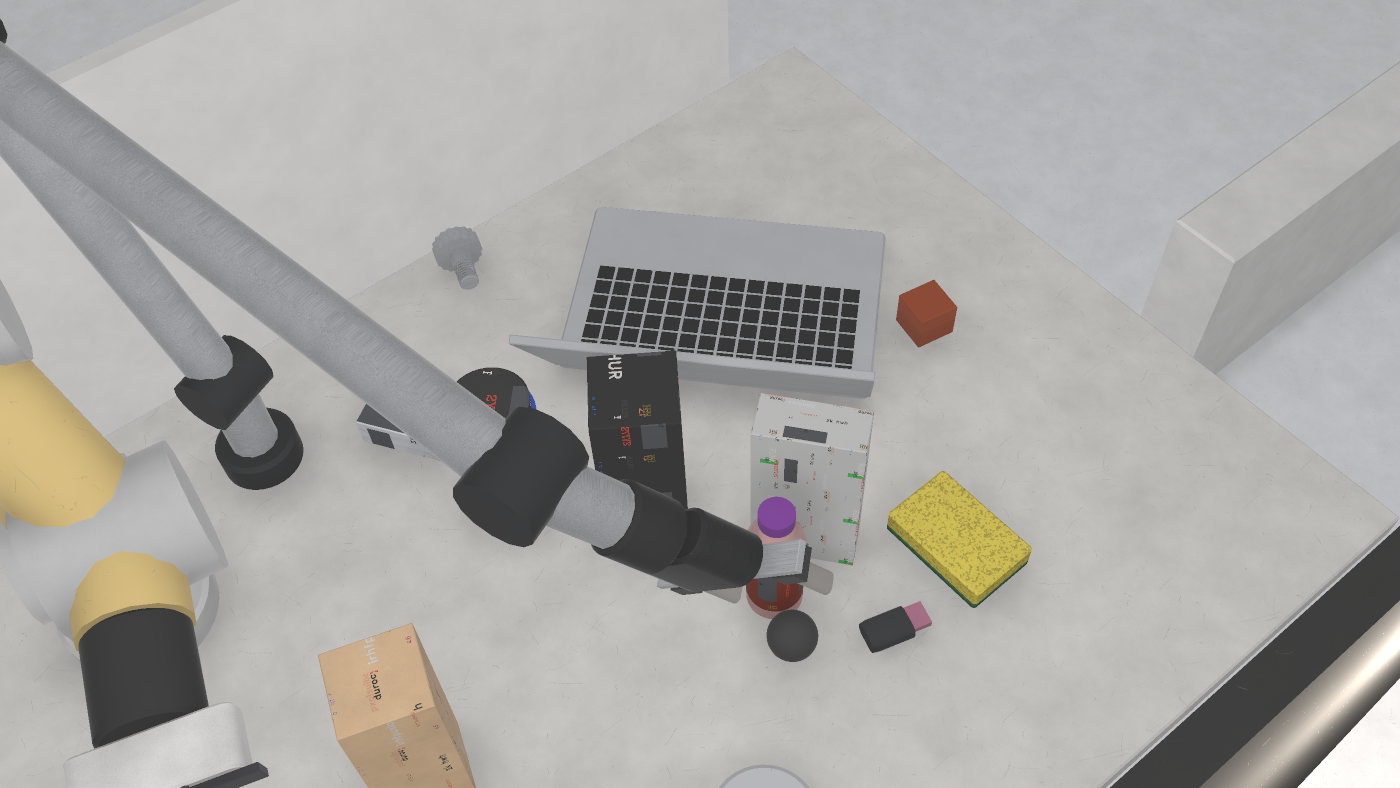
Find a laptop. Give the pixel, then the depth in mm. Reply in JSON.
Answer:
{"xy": [727, 301], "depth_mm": 1346}

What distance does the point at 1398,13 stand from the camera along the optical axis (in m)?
2.87

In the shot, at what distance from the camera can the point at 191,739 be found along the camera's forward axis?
83.1cm

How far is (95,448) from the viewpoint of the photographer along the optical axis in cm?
87.9

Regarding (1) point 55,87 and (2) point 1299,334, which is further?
(2) point 1299,334

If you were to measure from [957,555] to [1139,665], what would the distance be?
17.1 centimetres

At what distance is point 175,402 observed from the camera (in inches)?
51.63

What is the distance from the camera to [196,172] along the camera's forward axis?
1333mm

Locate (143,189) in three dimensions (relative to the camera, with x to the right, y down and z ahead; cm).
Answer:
(-35.1, -12.9, 85.9)

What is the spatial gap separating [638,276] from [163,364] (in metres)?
0.53

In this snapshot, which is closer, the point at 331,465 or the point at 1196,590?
the point at 1196,590

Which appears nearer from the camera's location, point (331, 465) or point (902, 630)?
point (902, 630)

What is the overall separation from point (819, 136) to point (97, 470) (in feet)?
2.87

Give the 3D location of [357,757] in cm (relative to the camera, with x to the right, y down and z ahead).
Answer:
(-23.8, 25.2, 94.4)

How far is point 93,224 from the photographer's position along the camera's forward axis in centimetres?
103.1

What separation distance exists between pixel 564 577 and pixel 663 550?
14.61 inches

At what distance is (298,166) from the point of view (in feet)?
4.62

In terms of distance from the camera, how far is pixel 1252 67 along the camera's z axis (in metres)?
2.79

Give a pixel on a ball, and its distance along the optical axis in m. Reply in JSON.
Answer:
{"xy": [792, 635], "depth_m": 1.105}
